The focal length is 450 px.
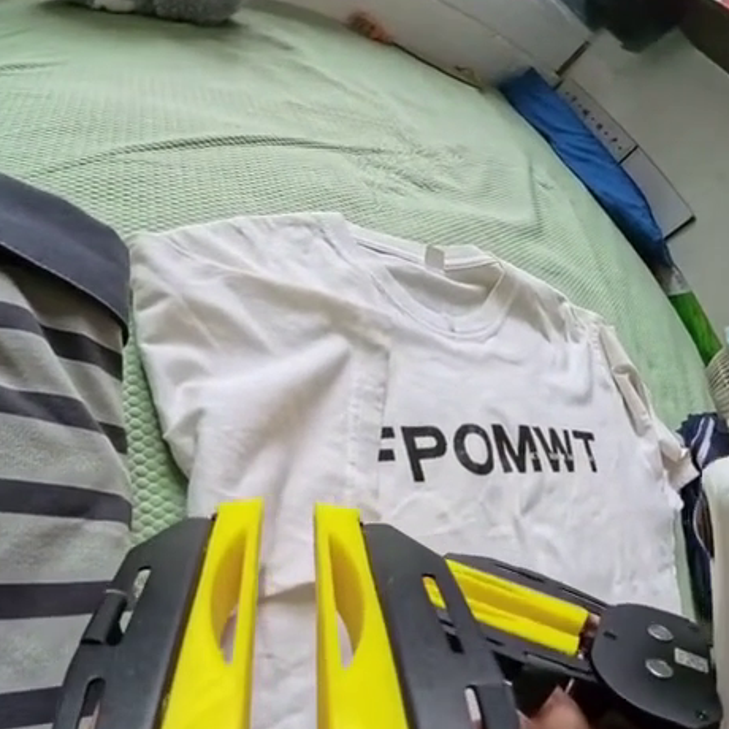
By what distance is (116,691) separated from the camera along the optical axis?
0.052m

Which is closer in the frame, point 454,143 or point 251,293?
point 251,293

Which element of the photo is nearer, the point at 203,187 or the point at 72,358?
the point at 72,358

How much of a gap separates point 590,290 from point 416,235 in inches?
17.23

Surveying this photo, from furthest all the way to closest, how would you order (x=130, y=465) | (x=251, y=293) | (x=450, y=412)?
(x=450, y=412), (x=251, y=293), (x=130, y=465)

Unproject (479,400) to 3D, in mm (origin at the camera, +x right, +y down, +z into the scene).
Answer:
(122, 33, 478)

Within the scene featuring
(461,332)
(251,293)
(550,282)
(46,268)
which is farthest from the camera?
(550,282)

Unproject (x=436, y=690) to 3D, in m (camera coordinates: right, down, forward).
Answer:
(0.015, 0.055, 0.064)

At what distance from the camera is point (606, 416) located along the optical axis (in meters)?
0.592

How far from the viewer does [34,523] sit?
0.466ft

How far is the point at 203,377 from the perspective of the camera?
1.053ft

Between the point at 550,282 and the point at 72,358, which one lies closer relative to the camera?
the point at 72,358

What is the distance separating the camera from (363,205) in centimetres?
58.6

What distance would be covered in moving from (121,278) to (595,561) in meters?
0.518

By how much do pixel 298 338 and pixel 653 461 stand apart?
0.531m

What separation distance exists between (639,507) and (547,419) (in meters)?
0.194

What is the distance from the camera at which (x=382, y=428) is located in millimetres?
397

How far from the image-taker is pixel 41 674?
0.111 metres

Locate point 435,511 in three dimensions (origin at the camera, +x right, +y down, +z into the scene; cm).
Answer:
(6.4, 12.3, 37.7)

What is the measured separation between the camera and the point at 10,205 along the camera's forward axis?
0.622ft

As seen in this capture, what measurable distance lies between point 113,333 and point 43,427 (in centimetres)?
7.6

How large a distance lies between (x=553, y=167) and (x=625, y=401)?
95.1cm

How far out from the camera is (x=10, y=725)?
8.9cm
